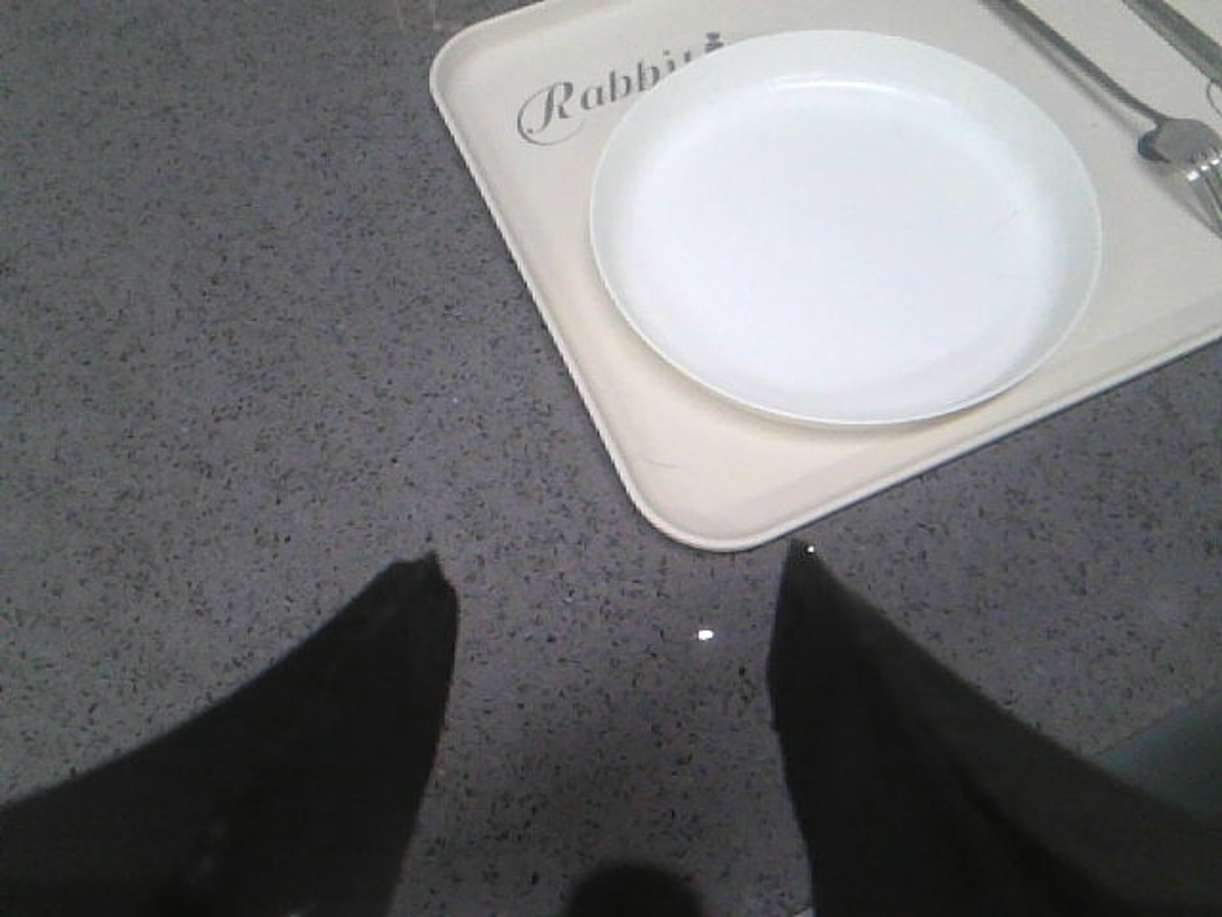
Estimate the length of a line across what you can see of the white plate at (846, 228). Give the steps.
True span ~ 18.4 cm
Opposite edges: (590, 227), (1098, 227)
Apparent span = 1098 - 590 = 508 px
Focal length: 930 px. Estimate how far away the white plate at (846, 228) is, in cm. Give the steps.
Distance = focal length * true span / apparent span = 930 * 18.4 / 508 = 33.7 cm
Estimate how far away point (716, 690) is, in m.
0.284
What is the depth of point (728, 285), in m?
0.353
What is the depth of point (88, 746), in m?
0.287
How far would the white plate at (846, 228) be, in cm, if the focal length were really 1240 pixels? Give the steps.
Distance = focal length * true span / apparent span = 1240 * 18.4 / 508 = 44.9 cm
